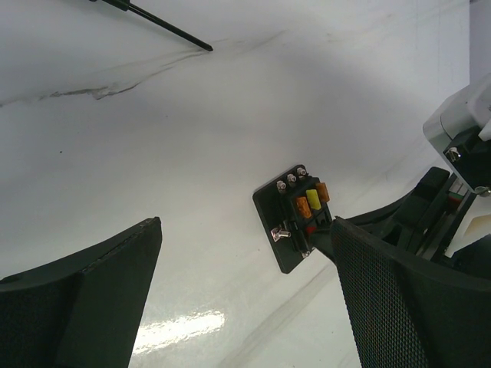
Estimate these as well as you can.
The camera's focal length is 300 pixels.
Straight-line range from the fingertips to the thin black rod: 6.1 in.
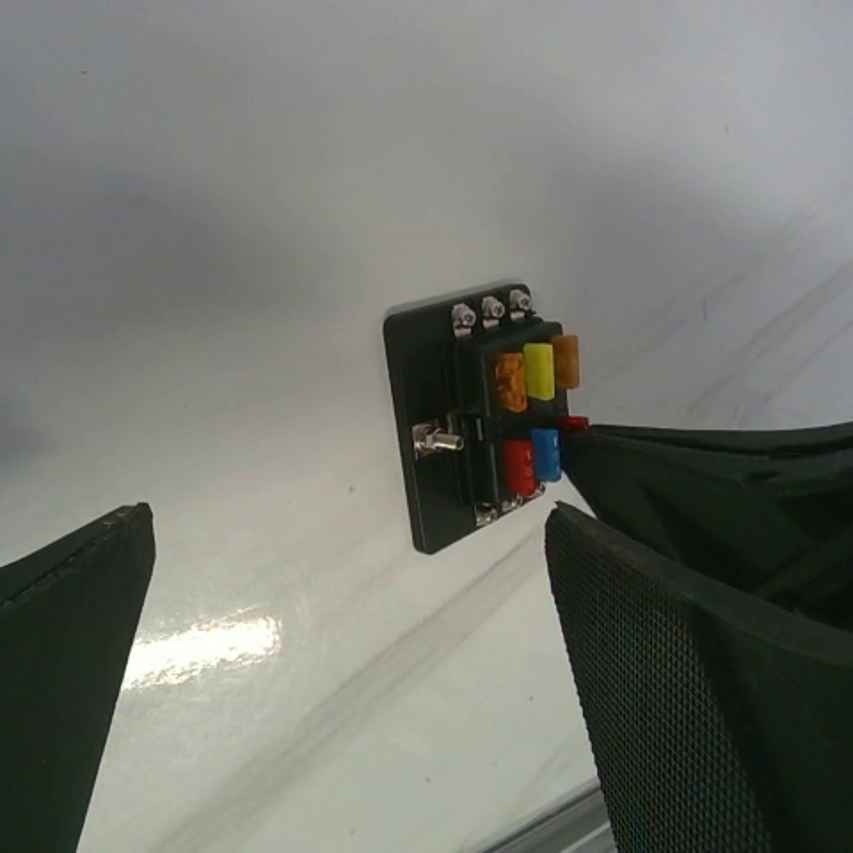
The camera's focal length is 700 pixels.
Straight-line range from the fingertips to the red fuse at 519,452: 3.7 in.
